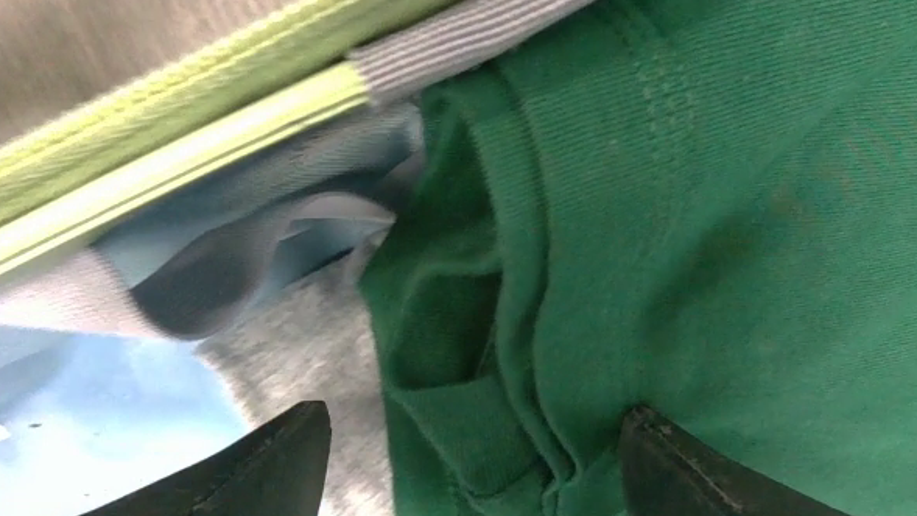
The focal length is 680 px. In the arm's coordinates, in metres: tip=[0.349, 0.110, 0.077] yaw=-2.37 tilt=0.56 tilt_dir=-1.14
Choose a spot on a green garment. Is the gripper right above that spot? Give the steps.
Green garment: at (844, 234)
Where the gripper would land: (468, 417)
Gap right in the picture ≈ 0.066 m
Gap up in the picture ≈ 0.043 m
Picture right, in the arm's axes = (cos(yaw), sin(yaw)) = (cos(-2.37), sin(-2.37)) = (-0.717, -0.697)
Picture up, in the arm's axes = (-sin(yaw), cos(yaw)) = (0.697, -0.717)
Move = gap right × picture right + gap up × picture up = 0.066 × (-0.717, -0.697) + 0.043 × (0.697, -0.717) = (-0.017, -0.077) m
New position = tip + move = (0.349, 0.110) + (-0.017, -0.077) = (0.332, 0.033) m
Length of the move = √((-0.017)² + (-0.077)²) = 0.079 m
Lined up (within 0.02 m)? 0.079 ≥ 0.02, so no
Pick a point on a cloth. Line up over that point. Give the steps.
Cloth: at (477, 418)
Where the gripper would land: (468, 417)
Gap right in the picture ≈ -0.002 m
Gap up in the picture ≈ 0.008 m
Picture right, in the arm's axes = (cos(yaw), sin(yaw)) = (cos(-2.37), sin(-2.37)) = (-0.717, -0.697)
Picture up, in the arm's axes = (-sin(yaw), cos(yaw)) = (0.697, -0.717)
Move = gap right × picture right + gap up × picture up = -0.002 × (-0.717, -0.697) + 0.008 × (0.697, -0.717) = (0.007, -0.004) m
New position = tip + move = (0.349, 0.110) + (0.007, -0.004) = (0.356, 0.106) m
Length of the move = √(0.007² + (-0.004)²) = 0.008 m
Already lined up (within 0.02 m)? 0.008 < 0.02, so yes
